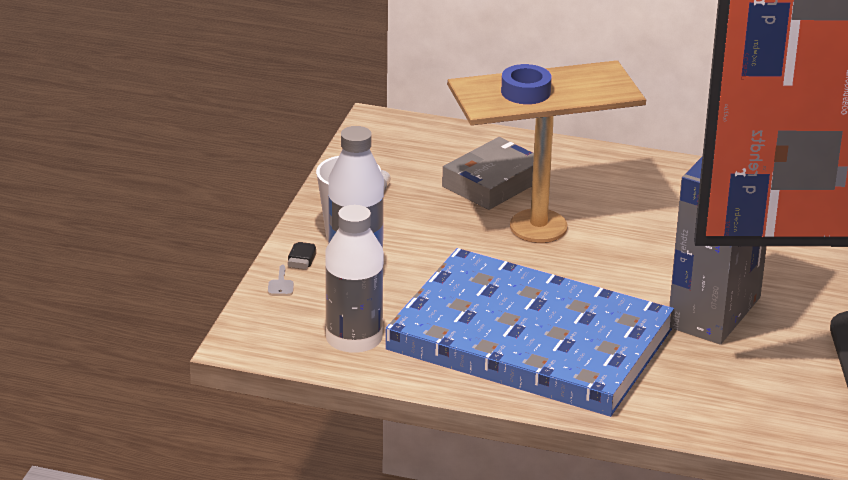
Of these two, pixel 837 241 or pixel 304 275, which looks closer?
pixel 837 241

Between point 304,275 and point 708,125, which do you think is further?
point 304,275

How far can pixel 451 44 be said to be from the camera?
266.9 cm

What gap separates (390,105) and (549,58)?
0.719 feet

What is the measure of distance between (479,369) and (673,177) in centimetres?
43.6

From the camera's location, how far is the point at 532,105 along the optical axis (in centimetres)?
220.6

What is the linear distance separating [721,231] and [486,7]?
2.244 feet

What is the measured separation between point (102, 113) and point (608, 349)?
6.422 ft

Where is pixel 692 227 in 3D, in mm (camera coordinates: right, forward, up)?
(255, 2105, 12)

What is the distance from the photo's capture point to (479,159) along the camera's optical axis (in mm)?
2391

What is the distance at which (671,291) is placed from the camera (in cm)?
215.3

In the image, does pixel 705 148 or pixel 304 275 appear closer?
pixel 705 148

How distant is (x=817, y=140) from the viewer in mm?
1983

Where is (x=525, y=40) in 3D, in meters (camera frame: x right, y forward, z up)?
(0.121, 2.639, 0.237)

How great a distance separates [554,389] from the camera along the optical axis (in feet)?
6.778

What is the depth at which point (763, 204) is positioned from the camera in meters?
2.019

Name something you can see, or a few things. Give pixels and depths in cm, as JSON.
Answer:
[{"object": "key", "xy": [281, 285], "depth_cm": 222.1}, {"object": "plug", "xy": [301, 255], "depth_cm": 225.2}]

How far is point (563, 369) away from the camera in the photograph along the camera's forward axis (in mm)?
2070
